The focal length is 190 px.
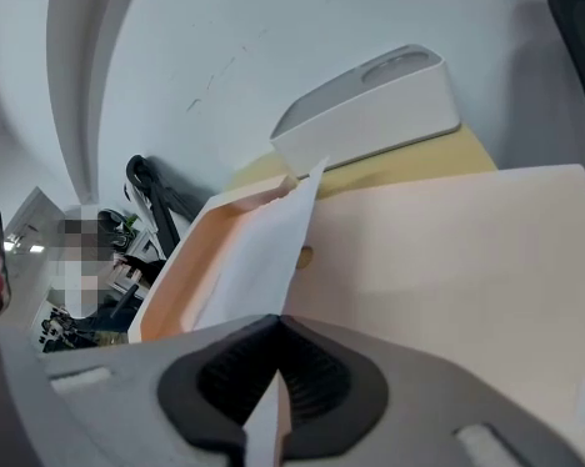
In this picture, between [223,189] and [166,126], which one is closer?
[166,126]

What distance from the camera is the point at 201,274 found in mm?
319

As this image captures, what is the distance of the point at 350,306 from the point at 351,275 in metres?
0.028

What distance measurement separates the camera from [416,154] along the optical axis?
20.4 cm

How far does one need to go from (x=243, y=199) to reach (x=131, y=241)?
186.3 cm

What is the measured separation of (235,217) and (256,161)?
0.284 m

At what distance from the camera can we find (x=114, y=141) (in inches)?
26.54

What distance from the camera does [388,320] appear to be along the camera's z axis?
127mm

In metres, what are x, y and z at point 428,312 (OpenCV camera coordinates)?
(0.094, 0.056, 0.113)

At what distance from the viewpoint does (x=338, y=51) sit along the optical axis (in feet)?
0.922

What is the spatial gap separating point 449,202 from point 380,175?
100 millimetres

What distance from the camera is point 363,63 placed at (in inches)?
11.27

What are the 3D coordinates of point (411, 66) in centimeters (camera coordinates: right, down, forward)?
(15.2, -20.1, 16.3)

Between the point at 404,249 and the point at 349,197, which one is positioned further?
the point at 349,197

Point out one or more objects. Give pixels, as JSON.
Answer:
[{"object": "sheet", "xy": [255, 254]}]

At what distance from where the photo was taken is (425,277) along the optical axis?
0.411ft

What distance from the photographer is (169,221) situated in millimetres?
656

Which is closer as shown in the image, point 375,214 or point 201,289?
point 375,214
